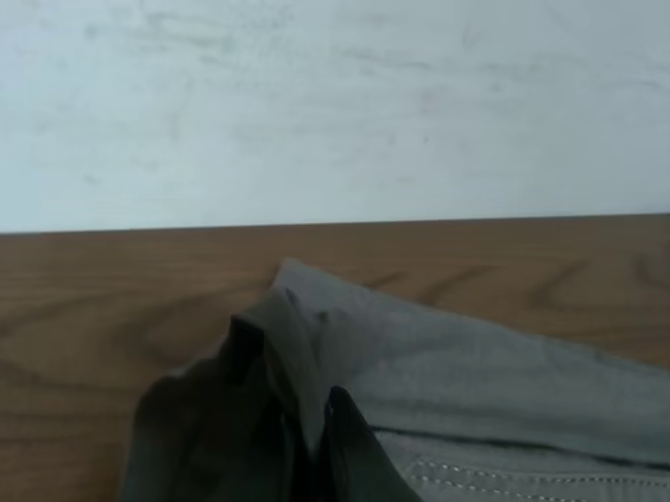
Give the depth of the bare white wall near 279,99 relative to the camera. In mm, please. 302
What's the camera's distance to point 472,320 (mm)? 341
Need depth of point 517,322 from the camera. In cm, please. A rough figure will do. 36
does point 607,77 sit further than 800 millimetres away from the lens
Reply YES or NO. NO
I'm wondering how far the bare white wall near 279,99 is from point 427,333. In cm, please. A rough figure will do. 19
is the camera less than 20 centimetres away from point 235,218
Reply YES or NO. NO
